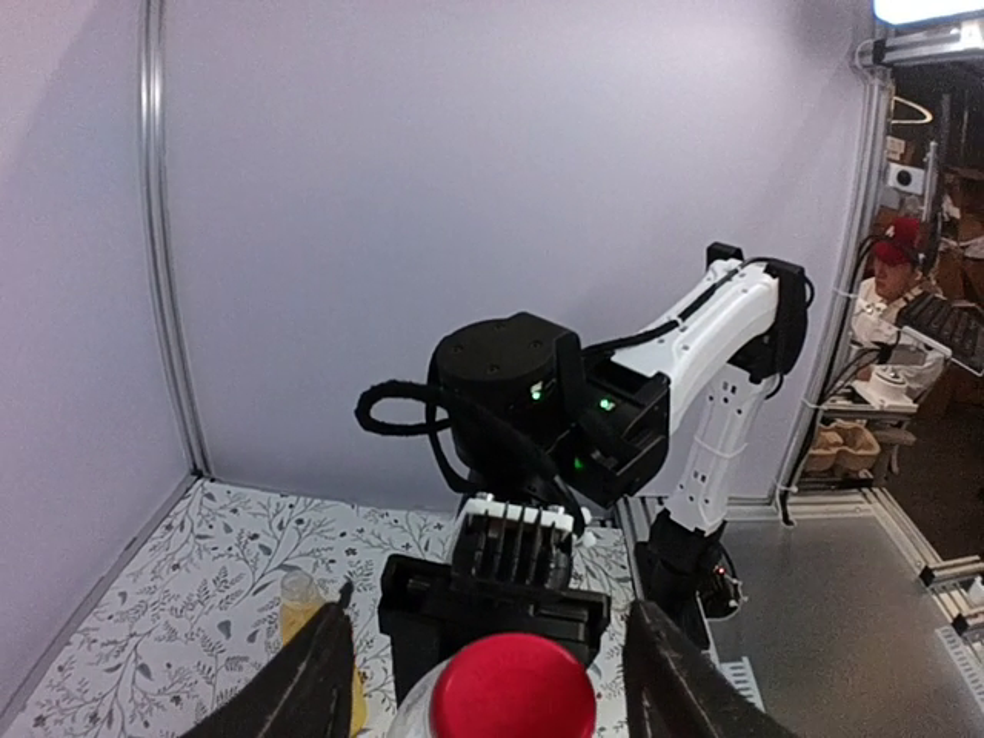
Q: which direction should the robot hand go, and how much, to face the red cap at (514, 684) straight on
Measure in millimeters.
A: 5 millimetres to the right, then 3 millimetres down
Q: Distance of the yellow-liquid bottle from the gripper fingertips?
[a] 72 millimetres
[b] 330 millimetres
[c] 154 millimetres
[d] 710 millimetres
A: [b]
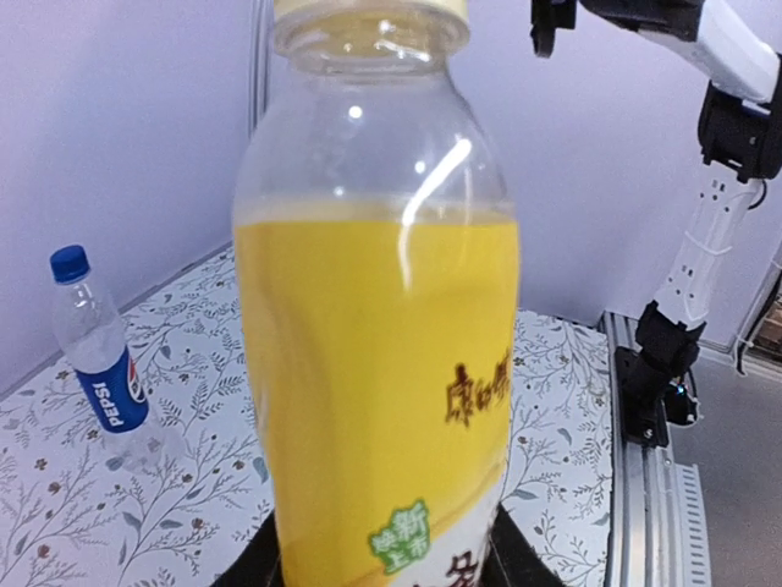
Q: which direction should the robot hand go, and how much, to face the bottle at (379, 265) straight on
[a] 1 millimetre to the left, then 71 millimetres up
[b] 1 millimetre to the left, then 71 millimetres down
A: [a]
Q: Distance of the cap at (69, 263) from the gripper fingertips?
[a] 154 millimetres
[b] 966 millimetres
[c] 523 millimetres
[d] 284 millimetres
A: [d]
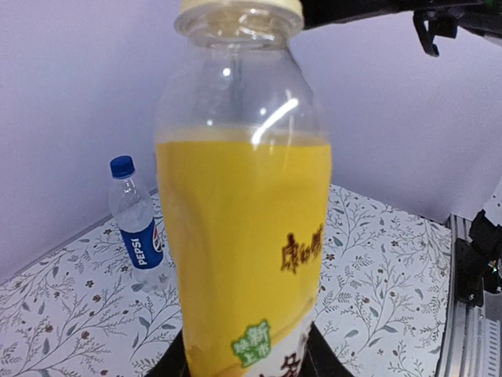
Q: Distance of the bottle at (129, 200) from the gripper fingertips?
[a] 135 millimetres
[b] 392 millimetres
[c] 192 millimetres
[d] 274 millimetres
A: [d]
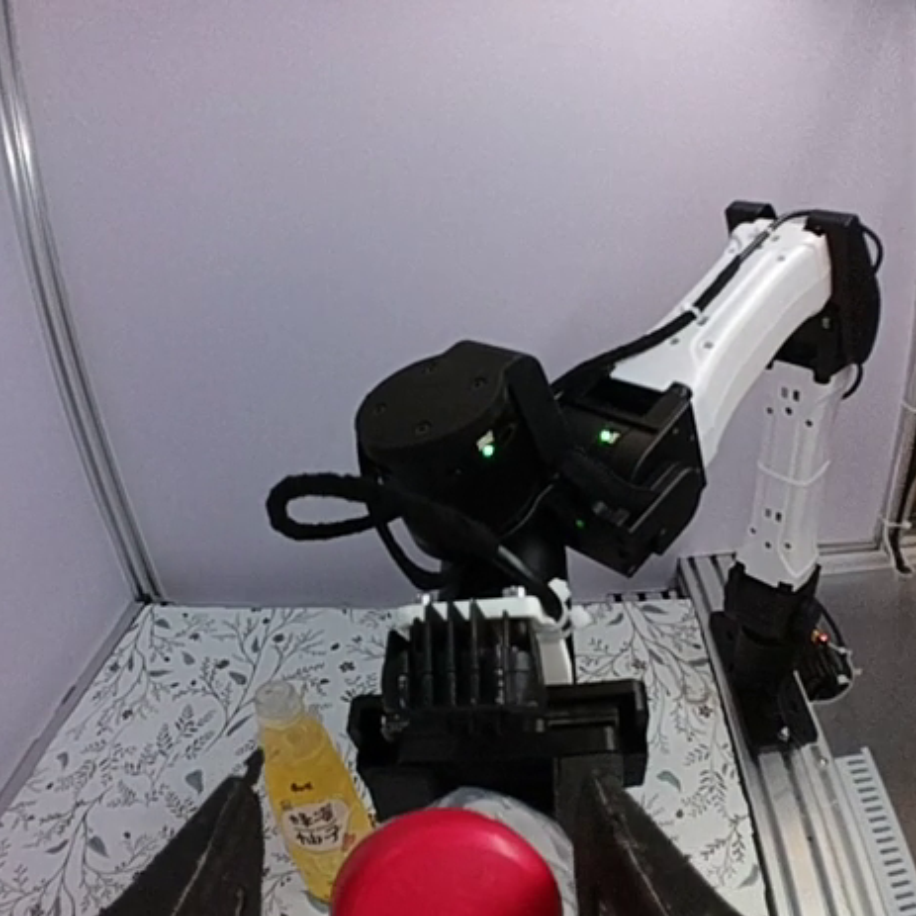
Q: Distance of the red cap at (444, 879) from the gripper fingertips in millimeters?
A: 16 millimetres
